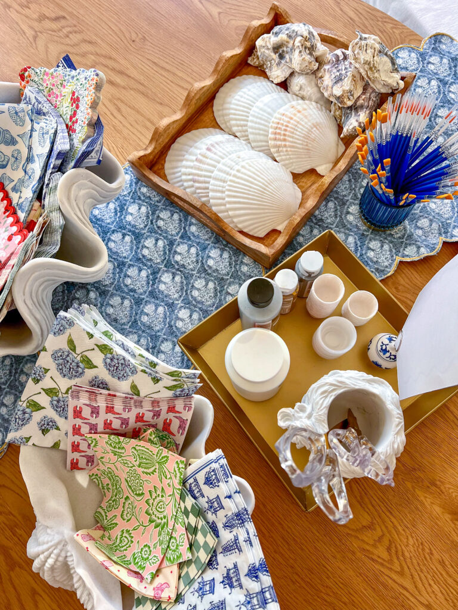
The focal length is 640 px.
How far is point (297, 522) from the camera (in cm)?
81.6
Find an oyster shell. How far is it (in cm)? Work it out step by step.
Position in the image: (376, 62)
Opposite edges: (356, 30), (396, 91)
Size in the image = √((396 − 356)² + (91 − 30)²) = 73 px
Physical size ≈ 10.0 cm
Distance = focal length × physical size ÷ size in the image = 640 × 10.0 ÷ 73 = 87.7 cm
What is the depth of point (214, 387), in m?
0.848
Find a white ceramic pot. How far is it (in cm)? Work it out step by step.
Position in the image: (362, 405)
Opposite edges: (281, 408), (404, 427)
Size in the image = √((404 − 281)² + (427 − 408)²) = 124 px
Physical size ≈ 13.7 cm
Distance = focal length × physical size ÷ size in the image = 640 × 13.7 ÷ 124 = 70.7 cm
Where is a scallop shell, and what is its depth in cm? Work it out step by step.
Position in the image: (223, 180)
Opposite edges: (215, 211), (239, 151)
Size in the image = √((239 − 215)² + (211 − 151)²) = 65 px
Physical size ≈ 9.3 cm
Distance = focal length × physical size ÷ size in the image = 640 × 9.3 ÷ 65 = 91.6 cm
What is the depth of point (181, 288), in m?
0.911
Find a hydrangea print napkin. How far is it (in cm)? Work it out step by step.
Position in the image: (78, 369)
Opposite edges: (14, 414), (131, 359)
Size in the image = √((131 − 14)² + (414 − 359)²) = 129 px
Physical size ≈ 14.1 cm
Distance = focal length × physical size ÷ size in the image = 640 × 14.1 ÷ 129 = 70.0 cm
